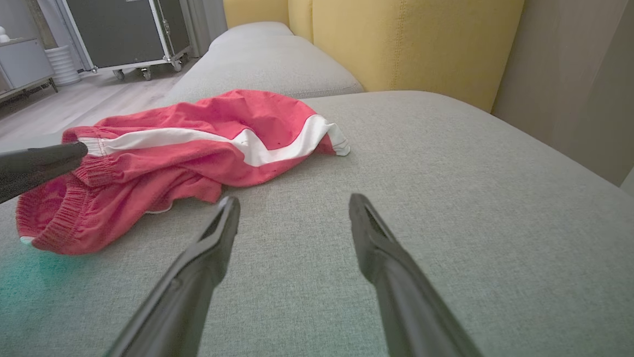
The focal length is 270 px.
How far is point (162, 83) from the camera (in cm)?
236.1
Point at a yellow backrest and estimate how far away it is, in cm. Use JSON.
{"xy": [412, 22], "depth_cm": 57.8}
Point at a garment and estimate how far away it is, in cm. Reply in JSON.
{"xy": [179, 150], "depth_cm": 22.8}
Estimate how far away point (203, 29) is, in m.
3.301
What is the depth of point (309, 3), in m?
1.537
